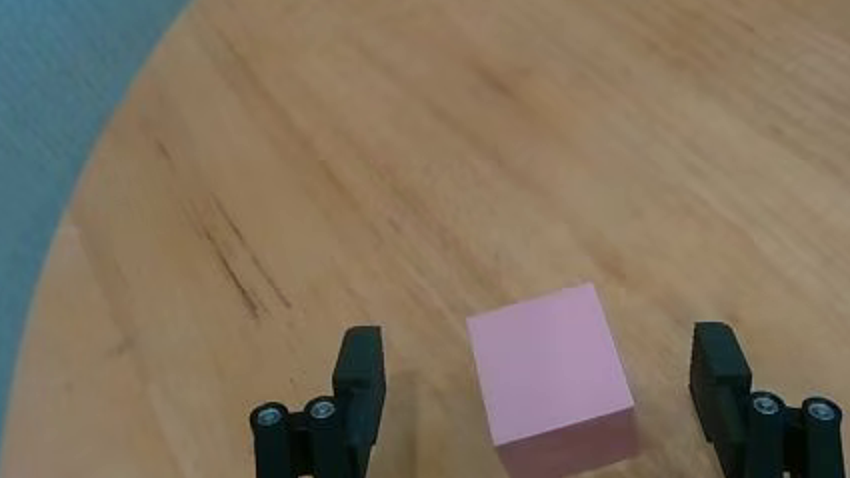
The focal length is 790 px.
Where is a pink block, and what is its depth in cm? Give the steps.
Pixel: (553, 383)
Opposite edges: (526, 302), (578, 471)
Size in pixels = sqrt((578 - 526)**2 + (471 - 302)**2) = 177 px
Physical size ~ 4.0 cm
Depth = focal length * physical size / size in pixels = 790 * 4.0 / 177 = 17.9 cm
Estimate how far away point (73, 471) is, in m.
0.202
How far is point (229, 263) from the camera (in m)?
0.236
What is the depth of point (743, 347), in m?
0.192
